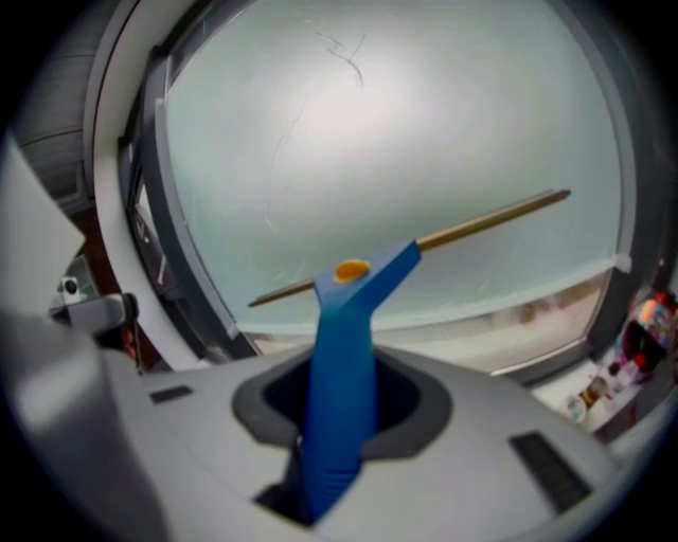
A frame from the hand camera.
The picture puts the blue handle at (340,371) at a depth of 2.9 in.
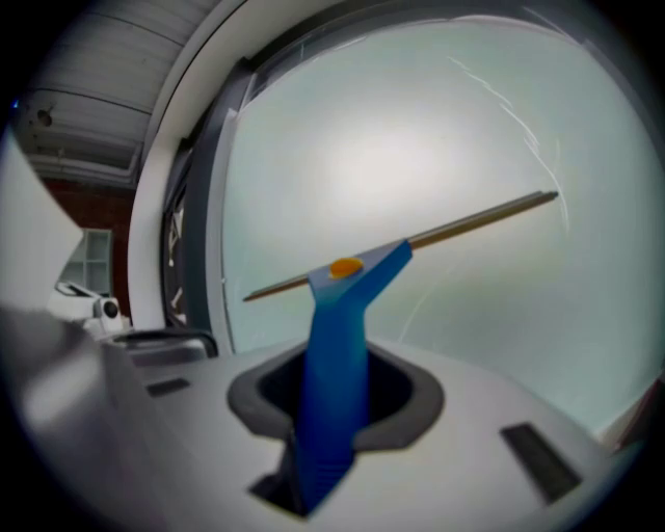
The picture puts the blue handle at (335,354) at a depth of 2.8 in.
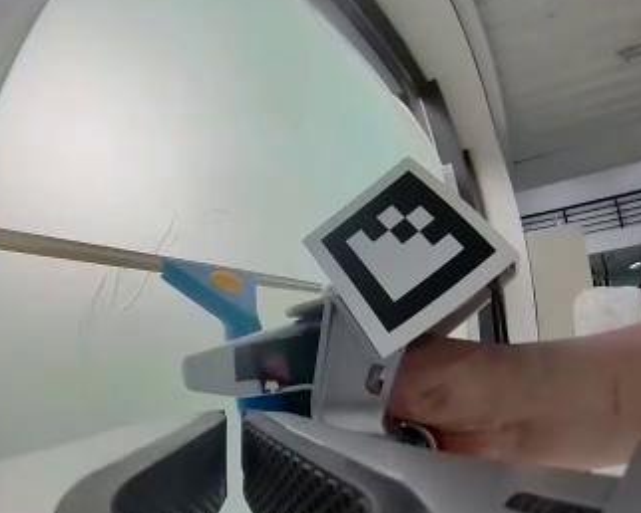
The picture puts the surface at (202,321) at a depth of 9.1 in.
